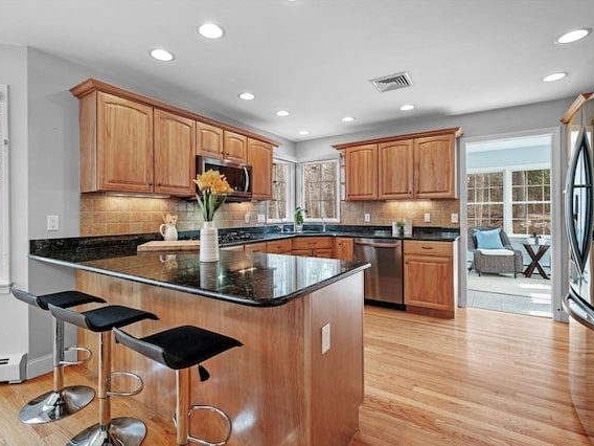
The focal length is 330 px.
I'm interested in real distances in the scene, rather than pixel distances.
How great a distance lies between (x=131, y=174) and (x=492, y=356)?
3491 mm

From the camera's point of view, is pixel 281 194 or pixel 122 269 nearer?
pixel 122 269

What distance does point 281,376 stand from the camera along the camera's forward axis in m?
1.51

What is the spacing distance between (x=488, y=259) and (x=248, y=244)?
493 cm

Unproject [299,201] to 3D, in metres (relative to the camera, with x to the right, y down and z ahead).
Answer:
(0.04, -0.38, 5.79)

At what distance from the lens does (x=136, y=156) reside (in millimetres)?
2870

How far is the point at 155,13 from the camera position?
2056 mm

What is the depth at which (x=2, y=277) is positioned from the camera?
8.00 ft

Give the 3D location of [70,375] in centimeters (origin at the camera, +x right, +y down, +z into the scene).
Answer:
(-174, 117, 247)

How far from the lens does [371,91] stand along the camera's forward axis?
3487 millimetres

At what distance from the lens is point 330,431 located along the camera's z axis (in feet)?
5.27

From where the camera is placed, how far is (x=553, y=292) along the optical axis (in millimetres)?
3846

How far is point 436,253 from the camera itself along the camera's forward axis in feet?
13.1

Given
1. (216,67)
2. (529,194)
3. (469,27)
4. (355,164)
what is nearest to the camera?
(469,27)

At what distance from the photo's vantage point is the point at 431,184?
168 inches

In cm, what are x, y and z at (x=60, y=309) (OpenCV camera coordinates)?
(-113, 41, 154)

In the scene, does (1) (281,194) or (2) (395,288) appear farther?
(1) (281,194)

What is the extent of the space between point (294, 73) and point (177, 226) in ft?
6.67

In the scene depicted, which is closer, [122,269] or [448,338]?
[122,269]

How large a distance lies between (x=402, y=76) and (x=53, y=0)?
2704mm

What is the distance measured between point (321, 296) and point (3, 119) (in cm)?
271

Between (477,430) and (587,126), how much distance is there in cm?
181

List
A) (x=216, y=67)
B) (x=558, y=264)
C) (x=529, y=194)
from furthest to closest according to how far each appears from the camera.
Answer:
(x=529, y=194), (x=558, y=264), (x=216, y=67)
